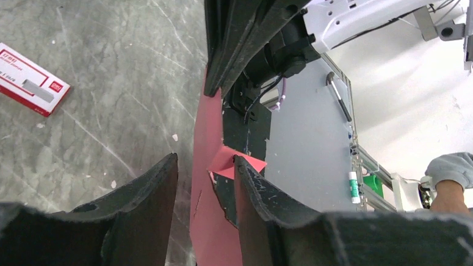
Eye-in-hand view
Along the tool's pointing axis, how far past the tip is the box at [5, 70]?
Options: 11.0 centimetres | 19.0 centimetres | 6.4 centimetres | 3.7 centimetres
11.0 centimetres
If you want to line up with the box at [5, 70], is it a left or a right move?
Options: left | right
left
